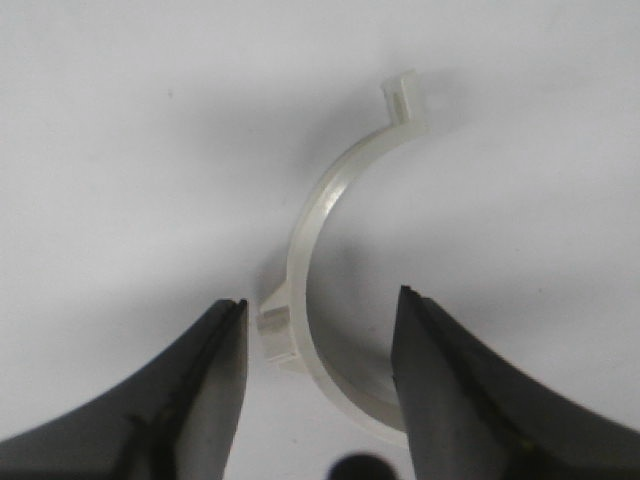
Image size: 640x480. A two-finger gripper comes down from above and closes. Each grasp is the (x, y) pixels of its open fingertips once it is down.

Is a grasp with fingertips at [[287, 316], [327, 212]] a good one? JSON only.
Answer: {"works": false, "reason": "too_narrow"}

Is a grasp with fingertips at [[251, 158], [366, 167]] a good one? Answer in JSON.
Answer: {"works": false, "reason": "finger_hits_object"}

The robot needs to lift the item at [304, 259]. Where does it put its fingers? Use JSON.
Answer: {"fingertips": [[250, 262], [362, 267]]}

